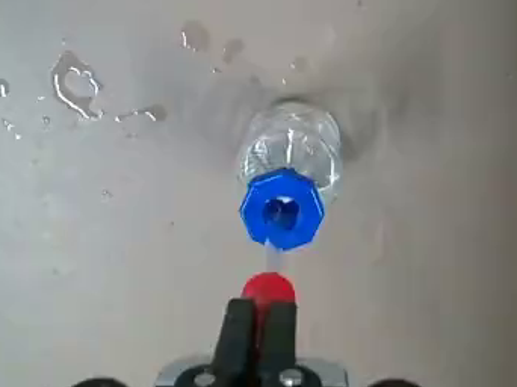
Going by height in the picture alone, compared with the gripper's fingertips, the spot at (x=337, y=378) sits lower.
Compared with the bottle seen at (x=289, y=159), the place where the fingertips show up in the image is lower.
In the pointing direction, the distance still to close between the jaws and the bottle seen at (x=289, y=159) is 12 centimetres.
